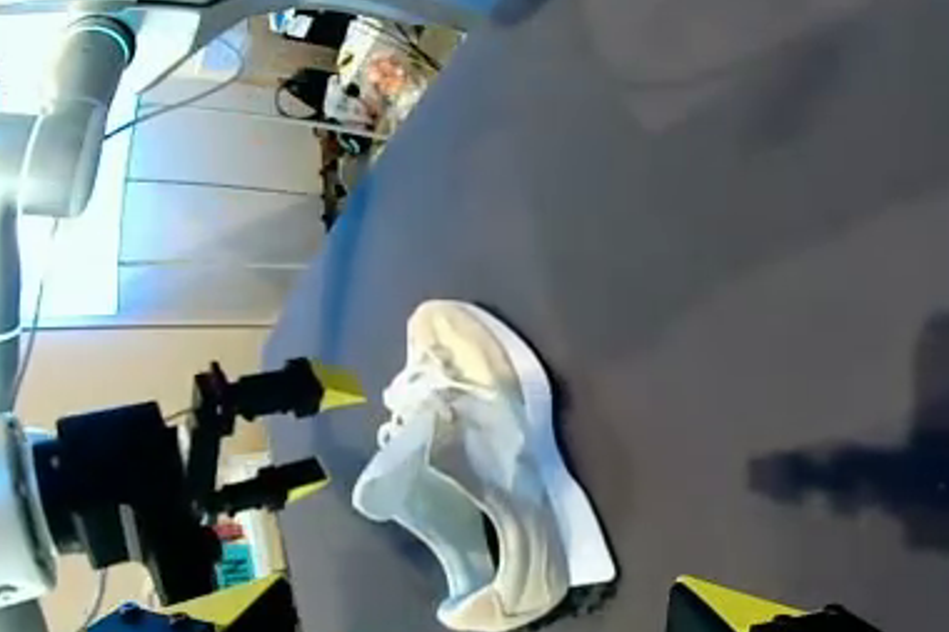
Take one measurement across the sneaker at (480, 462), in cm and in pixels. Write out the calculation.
Actual size ≈ 15.4 cm
Edges: (355, 507), (555, 436)
Size in pixels = √((555 - 355)² + (507 - 436)²) = 212 px
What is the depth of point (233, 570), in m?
1.672
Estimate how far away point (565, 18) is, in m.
0.373
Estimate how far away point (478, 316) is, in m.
0.438
